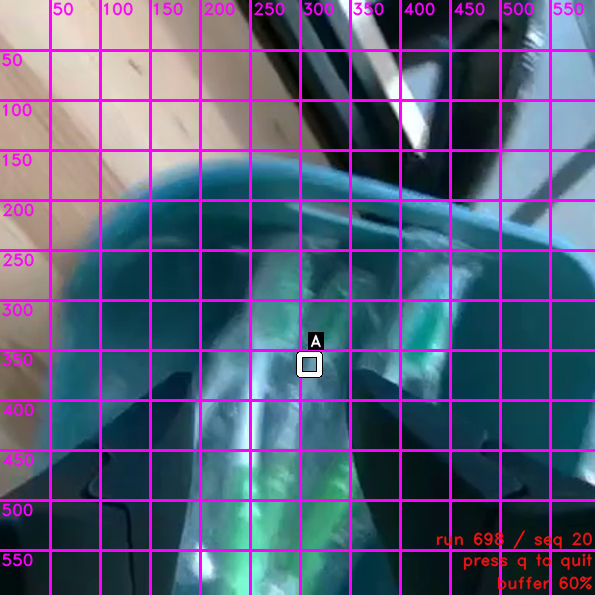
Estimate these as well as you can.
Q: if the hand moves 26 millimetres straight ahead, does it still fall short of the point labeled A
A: yes
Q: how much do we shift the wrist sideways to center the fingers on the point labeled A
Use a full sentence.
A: Centering the tool tip on the point labeled A calls for a sideways translation of 14 millimetres to the right.
